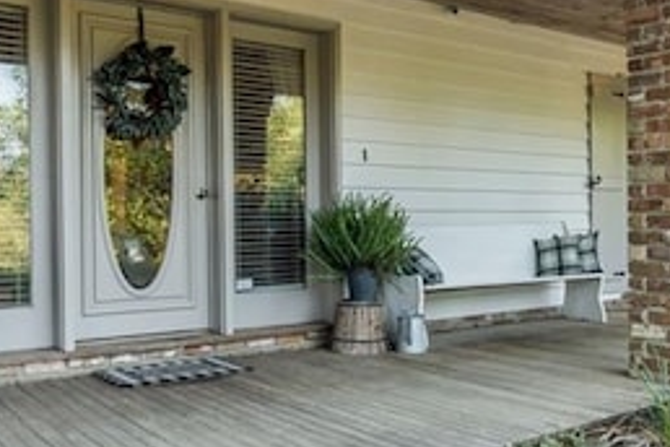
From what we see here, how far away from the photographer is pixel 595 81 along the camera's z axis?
7.37 m

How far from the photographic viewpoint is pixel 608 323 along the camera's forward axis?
6282mm

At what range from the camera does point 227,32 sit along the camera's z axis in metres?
4.93

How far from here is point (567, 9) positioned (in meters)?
6.16

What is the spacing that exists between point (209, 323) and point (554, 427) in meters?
2.48

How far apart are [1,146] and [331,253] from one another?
6.77 ft

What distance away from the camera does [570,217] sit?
7006 millimetres

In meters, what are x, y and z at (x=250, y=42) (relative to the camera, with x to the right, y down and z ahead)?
(-0.56, -1.22, 5.17)

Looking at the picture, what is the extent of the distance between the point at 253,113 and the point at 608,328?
128 inches

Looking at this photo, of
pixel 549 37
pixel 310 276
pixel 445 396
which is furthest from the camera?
pixel 549 37

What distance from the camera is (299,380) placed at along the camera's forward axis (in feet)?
13.7

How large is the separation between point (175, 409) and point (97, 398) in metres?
0.45

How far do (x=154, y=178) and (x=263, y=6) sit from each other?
133 cm

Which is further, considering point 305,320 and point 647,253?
point 305,320

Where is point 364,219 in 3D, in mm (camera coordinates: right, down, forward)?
(200, -27, 4958)

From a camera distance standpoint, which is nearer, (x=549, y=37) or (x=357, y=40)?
(x=357, y=40)

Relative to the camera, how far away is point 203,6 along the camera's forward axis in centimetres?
486

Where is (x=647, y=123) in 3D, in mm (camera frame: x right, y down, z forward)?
(1681, -537, 4054)

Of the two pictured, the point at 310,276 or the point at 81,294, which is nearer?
the point at 81,294

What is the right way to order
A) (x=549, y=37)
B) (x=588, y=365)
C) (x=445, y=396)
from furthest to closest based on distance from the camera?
(x=549, y=37) → (x=588, y=365) → (x=445, y=396)

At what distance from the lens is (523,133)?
6619 millimetres

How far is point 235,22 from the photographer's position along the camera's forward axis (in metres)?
5.06

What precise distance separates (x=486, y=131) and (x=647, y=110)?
2.32 metres
